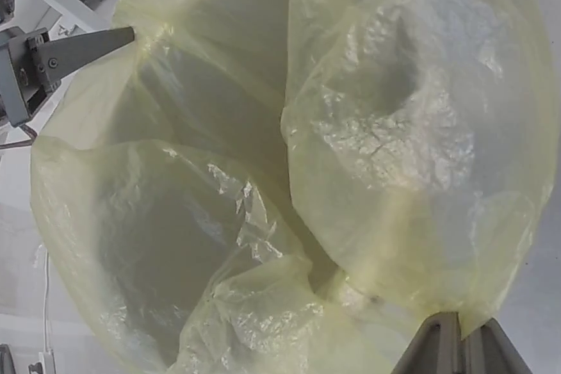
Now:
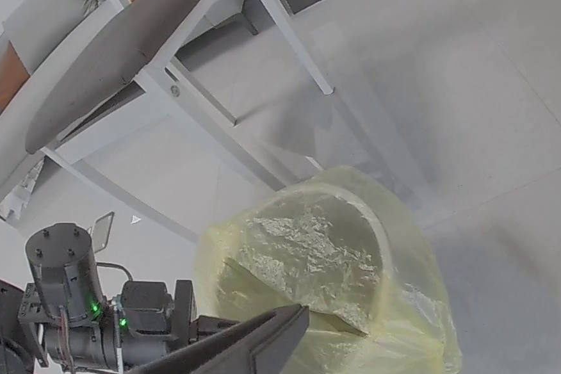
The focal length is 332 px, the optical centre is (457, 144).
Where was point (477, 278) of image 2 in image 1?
[558, 183]
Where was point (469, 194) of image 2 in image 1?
out of view
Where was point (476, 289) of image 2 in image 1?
[554, 200]
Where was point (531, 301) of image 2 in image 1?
out of view
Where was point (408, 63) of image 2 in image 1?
out of view
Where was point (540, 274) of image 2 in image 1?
out of view
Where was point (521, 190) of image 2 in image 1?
out of view
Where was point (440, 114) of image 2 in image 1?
out of view
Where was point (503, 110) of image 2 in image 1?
out of view
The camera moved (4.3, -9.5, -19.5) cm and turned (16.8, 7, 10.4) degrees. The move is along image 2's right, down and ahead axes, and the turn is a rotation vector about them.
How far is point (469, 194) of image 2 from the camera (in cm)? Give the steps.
Match in image 1: out of view, so can't triangulate
Depth ≈ 58.6 cm
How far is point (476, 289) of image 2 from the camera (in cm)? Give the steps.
Match in image 1: (554, 200)
Lens distortion: too large to triangulate
Depth ≈ 48.9 cm
